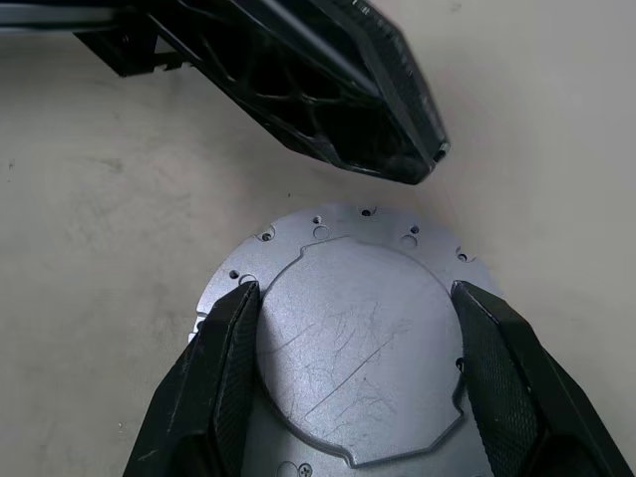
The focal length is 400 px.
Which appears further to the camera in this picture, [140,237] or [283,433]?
[140,237]

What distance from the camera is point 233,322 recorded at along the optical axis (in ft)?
0.27

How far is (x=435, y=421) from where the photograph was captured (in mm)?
87

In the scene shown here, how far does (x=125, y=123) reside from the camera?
0.16 meters

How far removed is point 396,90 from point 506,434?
67 mm

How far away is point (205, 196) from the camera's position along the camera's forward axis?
0.14m

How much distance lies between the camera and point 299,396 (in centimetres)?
9.0

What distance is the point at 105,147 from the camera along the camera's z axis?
0.16m

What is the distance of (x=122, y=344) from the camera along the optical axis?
118 millimetres

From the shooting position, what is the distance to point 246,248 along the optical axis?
0.370 ft

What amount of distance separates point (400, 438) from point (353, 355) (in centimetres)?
2.1

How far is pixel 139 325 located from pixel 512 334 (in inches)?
4.10

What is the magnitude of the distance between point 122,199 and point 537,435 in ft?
0.47

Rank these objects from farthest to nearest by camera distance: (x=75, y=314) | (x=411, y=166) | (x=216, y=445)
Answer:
(x=75, y=314)
(x=411, y=166)
(x=216, y=445)

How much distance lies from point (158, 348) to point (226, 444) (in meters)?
0.06

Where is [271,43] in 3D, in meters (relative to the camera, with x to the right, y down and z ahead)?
(-0.008, -0.036, 0.072)

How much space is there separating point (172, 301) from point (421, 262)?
7.8 centimetres

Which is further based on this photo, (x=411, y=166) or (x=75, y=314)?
(x=75, y=314)

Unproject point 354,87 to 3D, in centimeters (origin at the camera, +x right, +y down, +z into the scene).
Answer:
(0.7, -2.8, 7.2)

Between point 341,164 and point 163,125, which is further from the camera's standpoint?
point 163,125

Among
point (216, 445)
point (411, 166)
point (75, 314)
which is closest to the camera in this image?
point (216, 445)

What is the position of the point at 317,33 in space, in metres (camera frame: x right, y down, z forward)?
(0.000, -0.036, 0.069)

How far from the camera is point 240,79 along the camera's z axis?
8.2 centimetres
